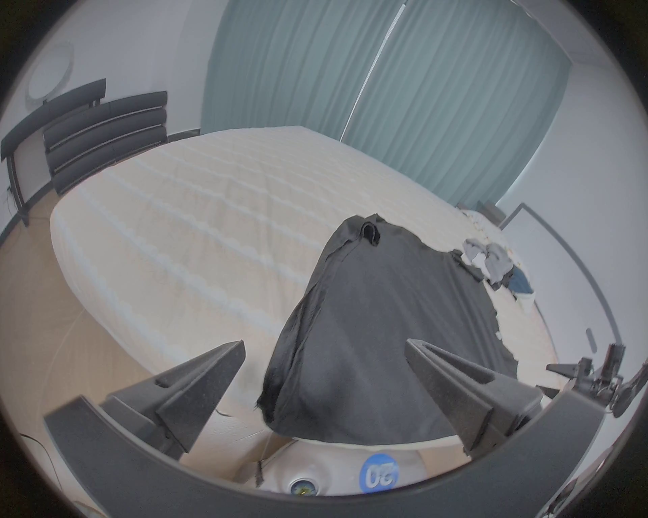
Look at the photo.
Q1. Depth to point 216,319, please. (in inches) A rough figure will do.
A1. About 6in.

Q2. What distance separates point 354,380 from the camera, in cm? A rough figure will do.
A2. About 16cm.

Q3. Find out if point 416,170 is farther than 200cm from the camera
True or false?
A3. False.

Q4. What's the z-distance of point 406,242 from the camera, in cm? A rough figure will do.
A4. About 40cm.

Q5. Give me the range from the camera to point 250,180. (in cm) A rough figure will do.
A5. About 35cm.

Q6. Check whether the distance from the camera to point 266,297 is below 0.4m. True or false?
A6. True.

